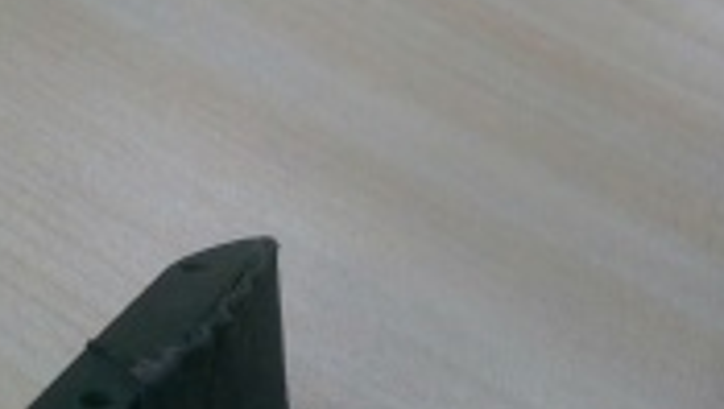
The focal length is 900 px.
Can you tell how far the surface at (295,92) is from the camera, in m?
about 0.141 m
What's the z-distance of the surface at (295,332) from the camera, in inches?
about 4.7 in
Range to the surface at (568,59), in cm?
about 14.0 cm
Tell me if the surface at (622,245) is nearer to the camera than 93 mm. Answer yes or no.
no
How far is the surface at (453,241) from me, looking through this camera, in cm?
about 12.4 cm
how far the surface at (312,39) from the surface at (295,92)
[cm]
about 1.1 cm
